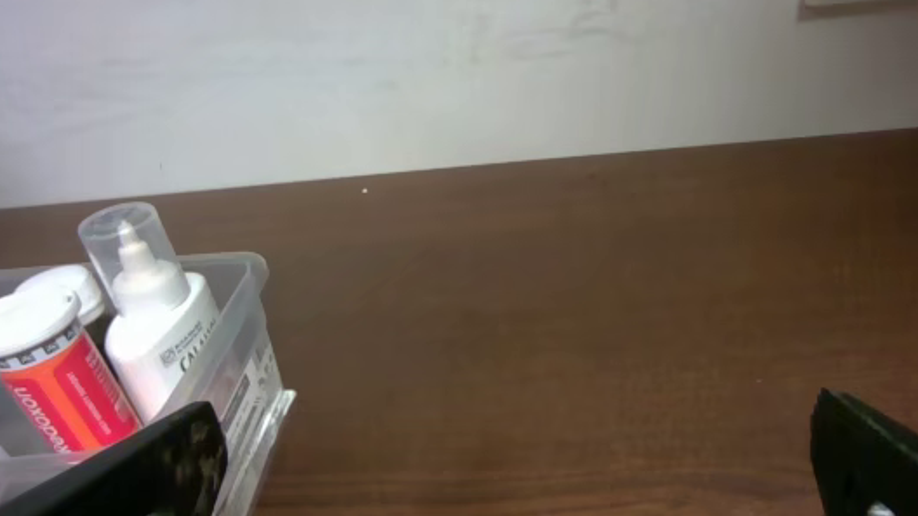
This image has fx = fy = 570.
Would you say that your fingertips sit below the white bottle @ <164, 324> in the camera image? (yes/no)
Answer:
Yes.
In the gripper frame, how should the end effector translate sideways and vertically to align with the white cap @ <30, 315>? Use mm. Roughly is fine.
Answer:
Left 163 mm, then down 39 mm.
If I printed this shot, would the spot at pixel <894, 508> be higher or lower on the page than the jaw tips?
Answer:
Lower.
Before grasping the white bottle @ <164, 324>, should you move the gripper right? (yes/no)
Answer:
No.
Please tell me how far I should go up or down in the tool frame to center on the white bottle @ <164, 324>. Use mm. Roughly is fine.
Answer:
Down 70 mm.
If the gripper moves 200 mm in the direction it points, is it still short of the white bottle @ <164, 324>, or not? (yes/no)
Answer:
No.
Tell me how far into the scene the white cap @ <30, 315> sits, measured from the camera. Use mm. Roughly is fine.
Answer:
196 mm.
